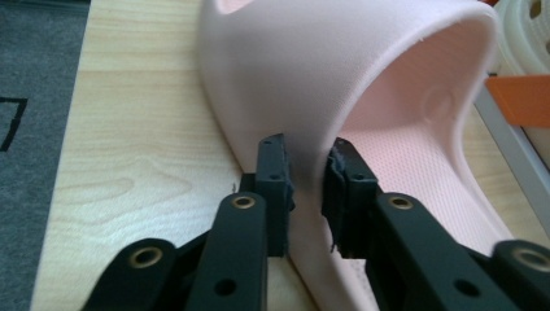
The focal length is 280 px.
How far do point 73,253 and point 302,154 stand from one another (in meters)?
0.097

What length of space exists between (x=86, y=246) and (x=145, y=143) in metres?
0.050

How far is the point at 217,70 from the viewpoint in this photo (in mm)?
133

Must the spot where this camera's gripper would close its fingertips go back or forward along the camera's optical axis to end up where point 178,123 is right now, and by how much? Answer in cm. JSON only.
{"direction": "forward", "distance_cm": 2.8}

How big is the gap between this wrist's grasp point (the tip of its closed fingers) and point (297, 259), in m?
0.039

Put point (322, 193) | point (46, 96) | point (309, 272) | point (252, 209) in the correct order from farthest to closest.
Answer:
point (46, 96) > point (309, 272) > point (322, 193) > point (252, 209)

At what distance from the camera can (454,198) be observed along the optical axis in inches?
6.06

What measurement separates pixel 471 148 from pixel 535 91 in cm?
4.5

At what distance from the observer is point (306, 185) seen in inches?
3.79

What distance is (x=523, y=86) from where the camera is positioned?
0.560ft

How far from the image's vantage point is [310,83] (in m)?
0.092

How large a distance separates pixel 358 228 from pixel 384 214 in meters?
0.014

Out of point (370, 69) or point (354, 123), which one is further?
point (354, 123)

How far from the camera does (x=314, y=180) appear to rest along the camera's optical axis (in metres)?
0.094

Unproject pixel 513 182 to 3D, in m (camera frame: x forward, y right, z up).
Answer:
(0.179, 0.153, -0.017)

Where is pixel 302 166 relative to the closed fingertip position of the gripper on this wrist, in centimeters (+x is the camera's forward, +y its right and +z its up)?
(-1.7, 0.0, 0.4)

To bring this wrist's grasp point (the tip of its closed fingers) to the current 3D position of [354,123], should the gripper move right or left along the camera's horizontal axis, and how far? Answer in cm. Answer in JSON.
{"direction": "right", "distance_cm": 3.5}

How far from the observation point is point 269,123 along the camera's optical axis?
4.16 inches

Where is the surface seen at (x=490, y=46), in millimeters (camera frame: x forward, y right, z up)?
(113, 88, 45)

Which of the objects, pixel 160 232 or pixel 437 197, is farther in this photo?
pixel 437 197

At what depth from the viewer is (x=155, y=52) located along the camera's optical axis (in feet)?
0.513

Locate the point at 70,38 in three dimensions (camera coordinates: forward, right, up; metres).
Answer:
(0.908, -0.665, 0.383)

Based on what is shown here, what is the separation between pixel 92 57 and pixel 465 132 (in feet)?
0.753

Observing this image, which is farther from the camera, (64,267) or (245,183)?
(64,267)

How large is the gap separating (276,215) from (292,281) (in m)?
0.062

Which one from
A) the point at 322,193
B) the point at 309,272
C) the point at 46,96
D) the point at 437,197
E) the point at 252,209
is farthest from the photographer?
the point at 46,96

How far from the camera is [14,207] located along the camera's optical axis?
68.7cm
